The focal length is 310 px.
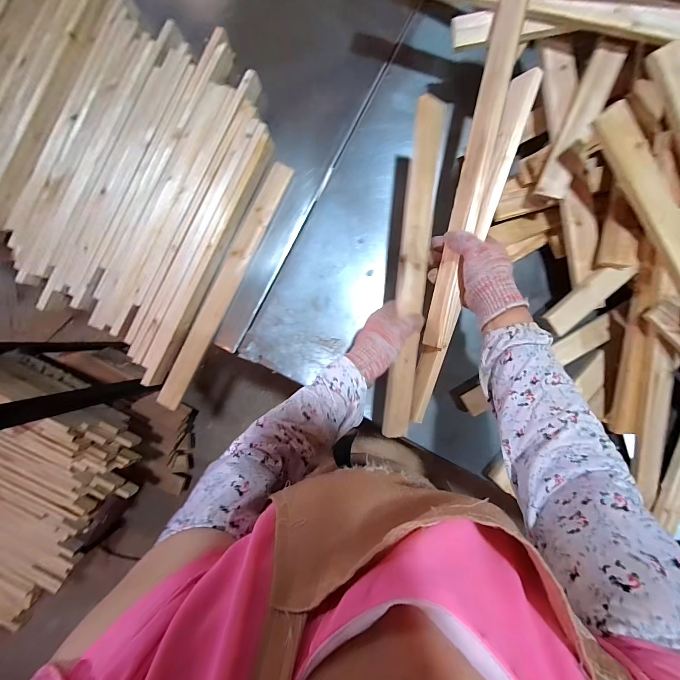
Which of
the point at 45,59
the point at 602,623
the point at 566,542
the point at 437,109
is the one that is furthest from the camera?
the point at 45,59

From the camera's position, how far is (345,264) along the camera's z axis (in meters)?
0.592

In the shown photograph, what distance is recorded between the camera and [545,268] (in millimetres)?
570

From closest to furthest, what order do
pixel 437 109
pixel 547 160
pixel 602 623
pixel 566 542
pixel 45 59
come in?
pixel 602 623 < pixel 566 542 < pixel 437 109 < pixel 547 160 < pixel 45 59

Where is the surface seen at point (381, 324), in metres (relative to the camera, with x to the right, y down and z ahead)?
(0.058, -0.021, 0.439)

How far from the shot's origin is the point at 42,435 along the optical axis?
29.53 inches

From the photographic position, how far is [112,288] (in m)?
0.576

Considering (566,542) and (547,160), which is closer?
(566,542)

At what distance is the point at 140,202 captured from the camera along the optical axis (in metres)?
0.574

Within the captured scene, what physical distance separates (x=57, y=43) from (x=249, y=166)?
377mm

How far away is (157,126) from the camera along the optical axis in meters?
0.564

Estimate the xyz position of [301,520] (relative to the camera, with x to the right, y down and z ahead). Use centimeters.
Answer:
(-3.0, 13.9, 24.2)

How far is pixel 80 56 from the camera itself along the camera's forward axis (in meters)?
0.543

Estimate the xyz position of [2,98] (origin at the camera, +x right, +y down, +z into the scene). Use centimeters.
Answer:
(-59.1, -42.2, 54.0)

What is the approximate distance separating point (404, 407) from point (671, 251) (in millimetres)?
433

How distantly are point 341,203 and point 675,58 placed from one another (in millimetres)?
472

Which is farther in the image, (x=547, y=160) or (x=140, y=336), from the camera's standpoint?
(x=140, y=336)

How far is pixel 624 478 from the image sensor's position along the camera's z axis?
281 millimetres

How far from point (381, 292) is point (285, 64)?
0.494 m

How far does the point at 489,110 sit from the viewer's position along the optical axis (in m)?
0.415

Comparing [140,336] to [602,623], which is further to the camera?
[140,336]

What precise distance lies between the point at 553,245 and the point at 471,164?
0.738 ft

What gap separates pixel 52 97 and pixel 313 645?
34.66 inches
